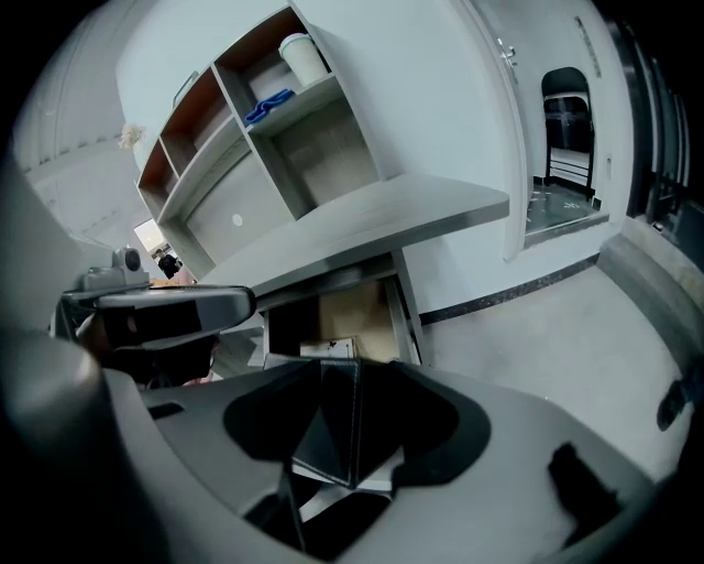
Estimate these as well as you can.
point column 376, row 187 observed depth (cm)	32.7
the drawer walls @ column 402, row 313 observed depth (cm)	16.1
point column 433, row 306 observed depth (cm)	75.7
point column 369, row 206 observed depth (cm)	19.0
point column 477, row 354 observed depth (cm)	64.0
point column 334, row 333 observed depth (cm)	23.5
